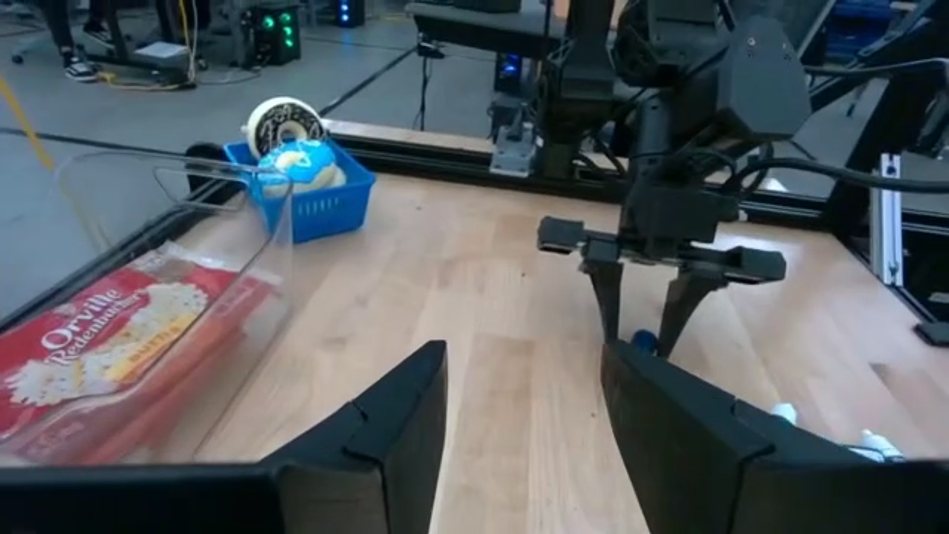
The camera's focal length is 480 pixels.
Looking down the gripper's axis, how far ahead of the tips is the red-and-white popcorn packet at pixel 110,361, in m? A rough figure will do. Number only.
0.14
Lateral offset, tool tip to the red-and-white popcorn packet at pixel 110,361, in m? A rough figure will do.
left: 0.22
